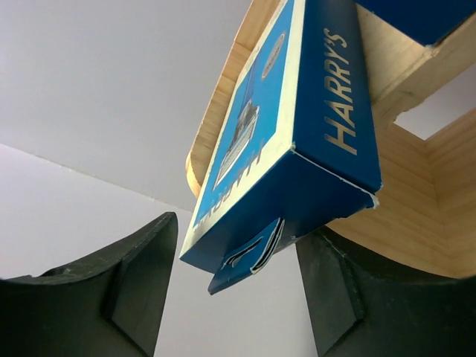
The side of the gripper that the box @ (294,167) is on is the right.
